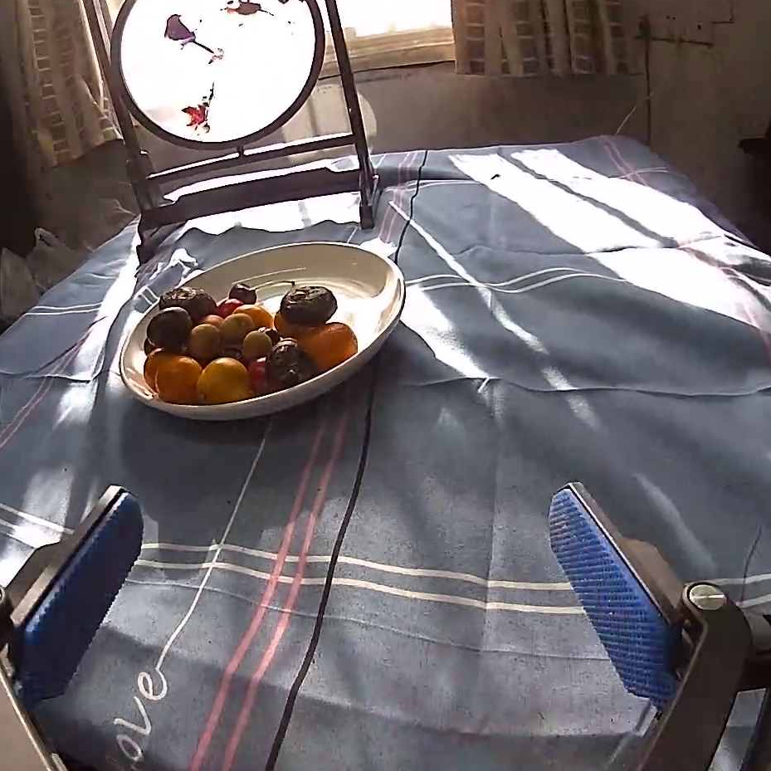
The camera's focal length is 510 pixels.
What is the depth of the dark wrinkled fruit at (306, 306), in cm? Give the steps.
True size ≈ 4.3 cm
Edges: (280, 306), (337, 306)
Size in the image = 337 - 280 = 57 px
Depth = focal length · true size / size in the image = 510 · 4.3 / 57 = 38.5 cm
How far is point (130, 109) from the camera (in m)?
0.634
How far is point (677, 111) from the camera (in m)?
1.036
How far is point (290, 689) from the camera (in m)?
0.190
